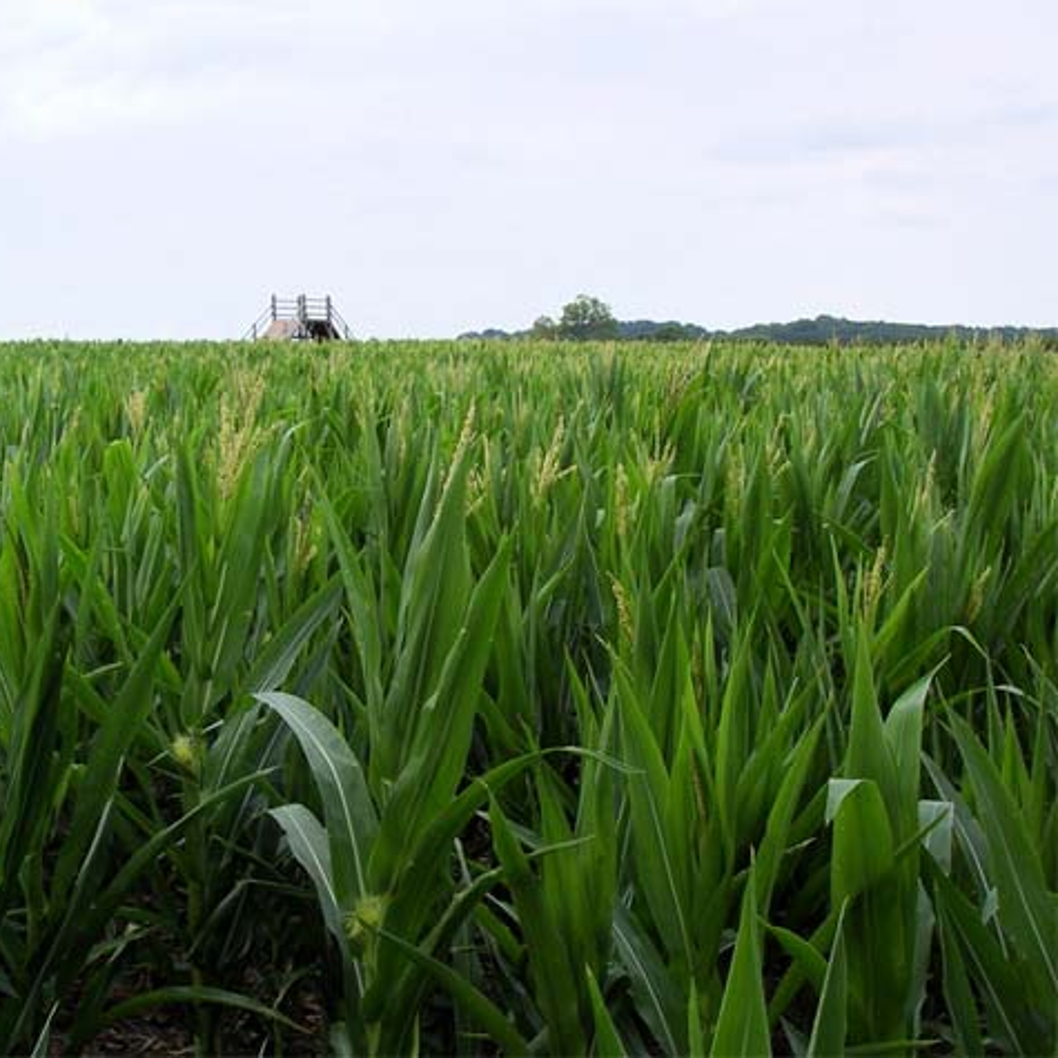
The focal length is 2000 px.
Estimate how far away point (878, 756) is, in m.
3.442
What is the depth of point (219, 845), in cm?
424.6
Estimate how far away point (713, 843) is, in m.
3.614
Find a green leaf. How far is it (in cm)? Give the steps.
Position in the image: (332, 791)
Opposite edges: (292, 696), (366, 894)
Size in pixels = sqrt((366 - 292)^2 + (894 - 696)^2) = 211 px
Actual size ≈ 38.0 cm
Distance = focal length * actual size / size in pixels = 2000 * 38.0 / 211 = 360.2 cm
